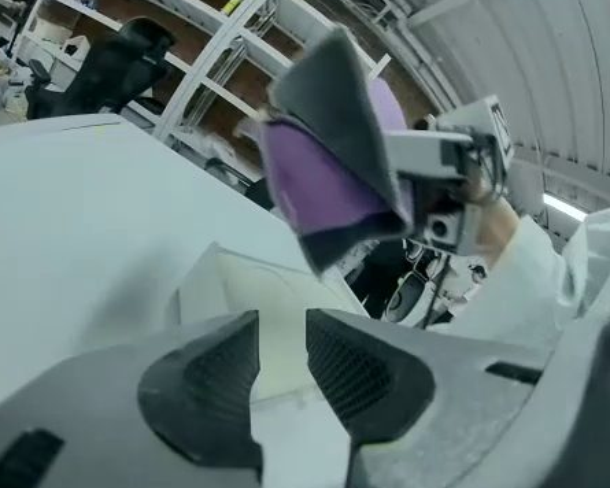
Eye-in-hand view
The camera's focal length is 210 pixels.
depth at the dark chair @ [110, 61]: 47.0 cm
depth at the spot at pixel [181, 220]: 31.1 cm
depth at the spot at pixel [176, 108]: 110.2 cm
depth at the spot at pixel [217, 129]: 178.1 cm
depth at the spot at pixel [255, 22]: 127.1 cm
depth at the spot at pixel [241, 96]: 166.7 cm
